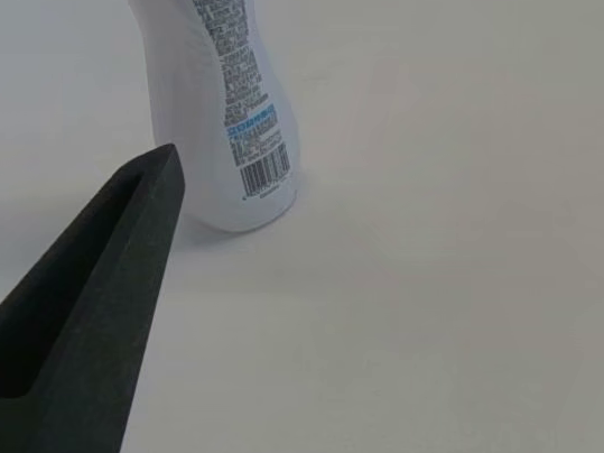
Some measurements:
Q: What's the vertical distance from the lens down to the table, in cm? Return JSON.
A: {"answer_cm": 17.2}
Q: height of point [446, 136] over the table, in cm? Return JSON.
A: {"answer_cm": 0.0}
